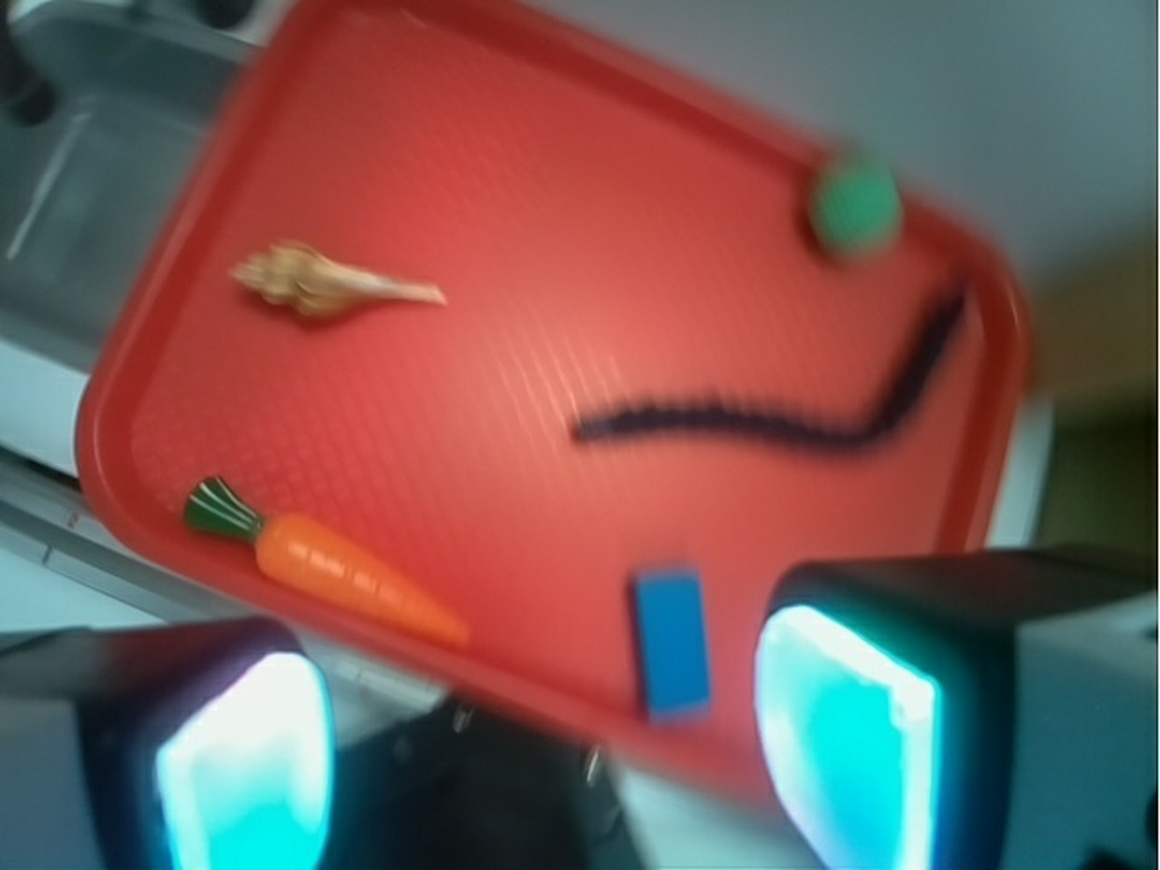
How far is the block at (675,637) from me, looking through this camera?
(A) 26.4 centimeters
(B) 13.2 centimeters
(A) 26.4 centimeters
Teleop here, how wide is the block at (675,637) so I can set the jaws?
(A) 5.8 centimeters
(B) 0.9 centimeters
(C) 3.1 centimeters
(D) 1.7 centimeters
(C) 3.1 centimeters
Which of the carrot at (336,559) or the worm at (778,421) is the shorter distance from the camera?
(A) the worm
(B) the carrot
(B) the carrot
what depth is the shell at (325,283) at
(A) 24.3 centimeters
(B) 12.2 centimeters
(A) 24.3 centimeters
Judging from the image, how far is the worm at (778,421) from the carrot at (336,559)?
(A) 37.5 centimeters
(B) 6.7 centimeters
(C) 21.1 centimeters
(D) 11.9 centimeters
(C) 21.1 centimeters
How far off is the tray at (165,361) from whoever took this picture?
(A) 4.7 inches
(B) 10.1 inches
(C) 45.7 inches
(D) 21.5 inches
(B) 10.1 inches
